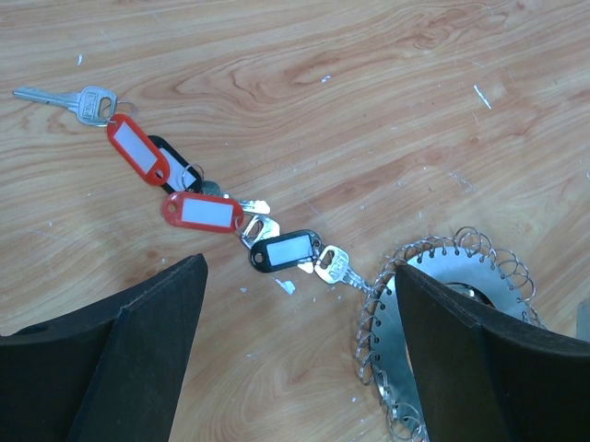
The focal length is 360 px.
For the bare key at column 85, row 103 to be centred across the width of the image, it must move to the right.
For it to be horizontally centred in the picture, the red-tagged key at column 127, row 138 would have to travel to the right.
